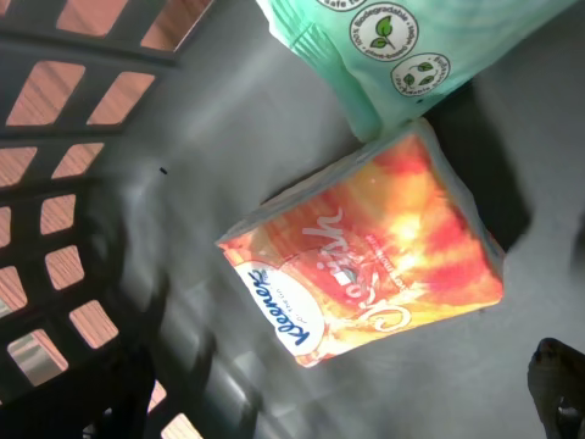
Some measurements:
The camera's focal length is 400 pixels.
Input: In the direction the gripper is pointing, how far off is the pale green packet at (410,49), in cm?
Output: Still 2.4 cm.
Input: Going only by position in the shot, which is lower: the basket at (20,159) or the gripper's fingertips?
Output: In the shot, the gripper's fingertips appear lower than the basket at (20,159).
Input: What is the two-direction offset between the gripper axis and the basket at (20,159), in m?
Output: The alignment correction needed for the basket at (20,159) in the gripper's frame is 0.100 m left and 0.035 m up.
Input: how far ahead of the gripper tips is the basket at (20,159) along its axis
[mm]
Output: 49 mm along the approach axis.
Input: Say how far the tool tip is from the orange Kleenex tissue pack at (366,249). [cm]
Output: Estimated at 2.9 cm.
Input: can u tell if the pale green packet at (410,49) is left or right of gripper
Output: Going by the photo, right.
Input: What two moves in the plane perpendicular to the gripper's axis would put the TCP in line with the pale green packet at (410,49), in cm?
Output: Move the gripper 1.6 cm right and 6.8 cm up.
